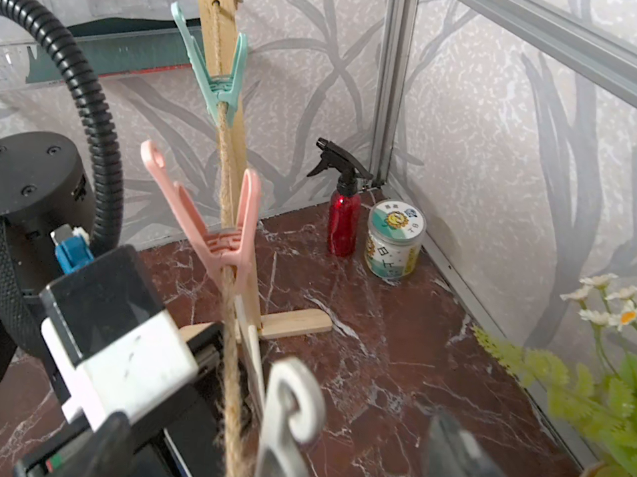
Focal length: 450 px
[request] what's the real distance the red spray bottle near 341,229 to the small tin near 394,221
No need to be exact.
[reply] 0.08 m
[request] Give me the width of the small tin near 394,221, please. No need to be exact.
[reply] 0.08 m
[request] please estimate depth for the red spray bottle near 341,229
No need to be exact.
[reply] 0.71 m
